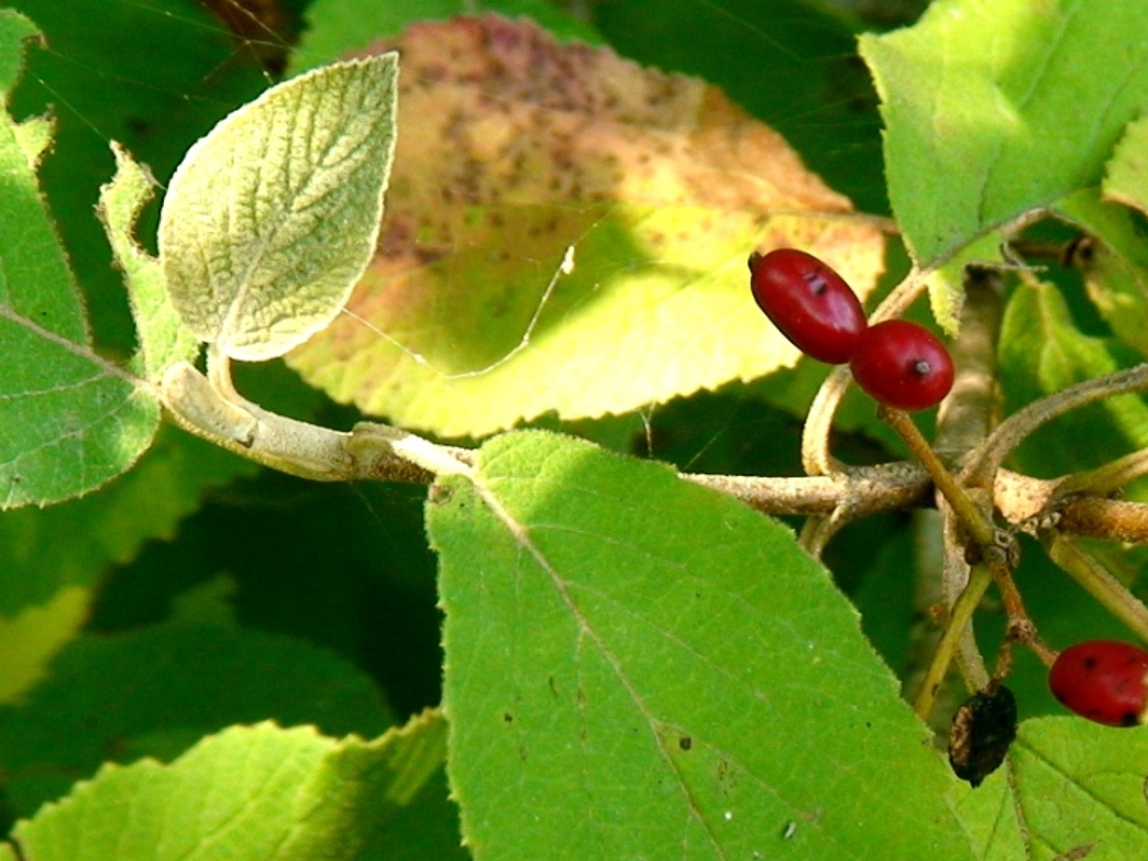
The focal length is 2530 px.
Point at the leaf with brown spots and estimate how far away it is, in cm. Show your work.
Position in the image: (566, 238)
Opposite edges: (288, 356), (843, 199)
Apparent span = sqrt((843 - 288)^2 + (356 - 199)^2) = 577 px
Real span ≈ 4.7 cm
Distance from the camera = focal length * real span / apparent span = 2530 * 4.7 / 577 = 20.6 cm
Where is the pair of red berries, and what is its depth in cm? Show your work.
Position in the image: (845, 334)
Opposite edges: (748, 261), (944, 394)
Apparent span = sqrt((944 - 748)^2 + (394 - 261)^2) = 237 px
Real span ≈ 1.6 cm
Distance from the camera = focal length * real span / apparent span = 2530 * 1.6 / 237 = 17.1 cm
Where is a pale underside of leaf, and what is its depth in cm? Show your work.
Position in the image: (279, 208)
Opposite edges: (203, 340), (378, 56)
Apparent span = sqrt((378 - 203)^2 + (340 - 56)^2) = 334 px
Real span ≈ 2.2 cm
Distance from the camera = focal length * real span / apparent span = 2530 * 2.2 / 334 = 16.7 cm
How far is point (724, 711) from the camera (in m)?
0.17
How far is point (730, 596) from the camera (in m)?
0.17
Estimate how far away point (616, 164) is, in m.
0.21
